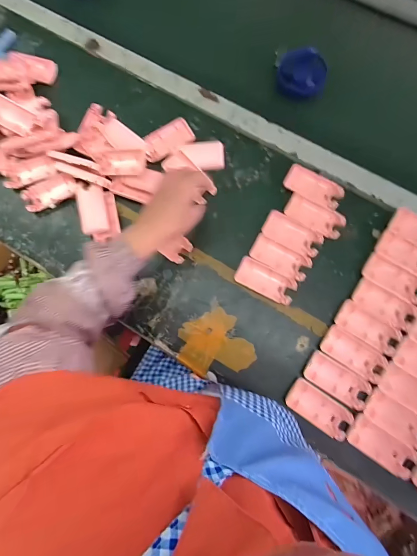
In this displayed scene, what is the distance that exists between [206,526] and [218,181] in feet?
1.570

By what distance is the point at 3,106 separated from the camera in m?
0.504

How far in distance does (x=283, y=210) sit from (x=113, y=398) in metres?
0.399

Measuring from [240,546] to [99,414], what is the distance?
0.110 m

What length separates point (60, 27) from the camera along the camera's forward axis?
1.999 ft

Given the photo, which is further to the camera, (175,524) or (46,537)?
(175,524)

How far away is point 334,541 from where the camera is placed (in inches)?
8.82

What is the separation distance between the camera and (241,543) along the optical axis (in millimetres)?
159

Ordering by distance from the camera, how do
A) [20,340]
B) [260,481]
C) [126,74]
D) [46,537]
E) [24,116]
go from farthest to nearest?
[126,74], [24,116], [20,340], [260,481], [46,537]

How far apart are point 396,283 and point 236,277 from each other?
0.253 metres

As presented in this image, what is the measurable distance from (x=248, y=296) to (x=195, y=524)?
1.137 feet

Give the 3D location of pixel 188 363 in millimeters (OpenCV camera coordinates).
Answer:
(-31, 135, 475)

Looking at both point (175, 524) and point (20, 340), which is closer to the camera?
point (175, 524)

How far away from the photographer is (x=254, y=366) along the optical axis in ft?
1.546

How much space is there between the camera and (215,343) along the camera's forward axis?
47.9cm

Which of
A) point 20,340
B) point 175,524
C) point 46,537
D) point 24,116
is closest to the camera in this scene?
point 46,537

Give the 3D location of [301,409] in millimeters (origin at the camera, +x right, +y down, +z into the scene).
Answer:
(139, 195, 449)

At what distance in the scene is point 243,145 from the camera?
1.754ft

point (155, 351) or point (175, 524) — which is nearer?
point (175, 524)

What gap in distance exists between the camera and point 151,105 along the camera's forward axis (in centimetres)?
56.3

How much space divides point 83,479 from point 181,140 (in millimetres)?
516

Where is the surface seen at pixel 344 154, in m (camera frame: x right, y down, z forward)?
(0.502, -0.458, 1.095)

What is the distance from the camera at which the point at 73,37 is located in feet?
1.960
